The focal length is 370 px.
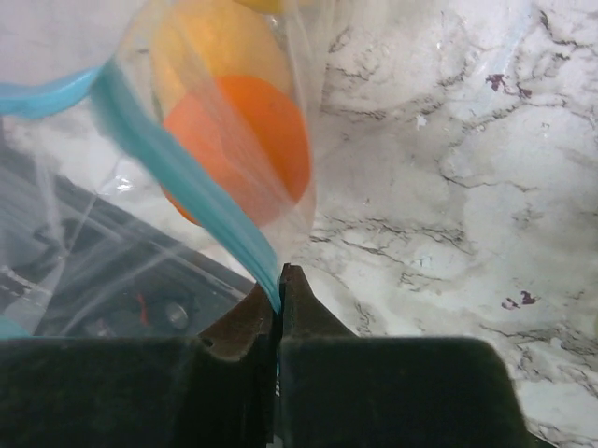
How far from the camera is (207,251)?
35.3 centimetres

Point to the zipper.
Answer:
(177, 173)

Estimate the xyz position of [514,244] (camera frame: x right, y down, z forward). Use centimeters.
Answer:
(13.3, 1.1, 22.8)

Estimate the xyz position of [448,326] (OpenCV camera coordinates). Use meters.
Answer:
(0.105, 0.072, 0.262)

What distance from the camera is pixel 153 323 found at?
1.324ft

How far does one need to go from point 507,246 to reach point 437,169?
0.216 feet

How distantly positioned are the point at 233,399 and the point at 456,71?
22.6 centimetres

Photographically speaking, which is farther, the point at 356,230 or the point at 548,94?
the point at 356,230

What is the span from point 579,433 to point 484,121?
21.6cm

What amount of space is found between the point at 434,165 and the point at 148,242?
0.292 metres

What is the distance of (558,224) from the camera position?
8.42 inches

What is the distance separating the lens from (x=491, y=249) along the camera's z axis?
235mm

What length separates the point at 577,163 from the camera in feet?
0.661

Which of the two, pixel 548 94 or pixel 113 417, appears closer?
pixel 113 417

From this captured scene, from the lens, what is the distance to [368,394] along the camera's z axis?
0.031m

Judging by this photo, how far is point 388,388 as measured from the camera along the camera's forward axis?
0.031m

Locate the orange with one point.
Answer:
[248, 149]

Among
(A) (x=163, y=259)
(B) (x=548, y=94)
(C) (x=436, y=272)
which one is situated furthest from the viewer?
(A) (x=163, y=259)

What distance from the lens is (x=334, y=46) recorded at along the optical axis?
24.4 centimetres
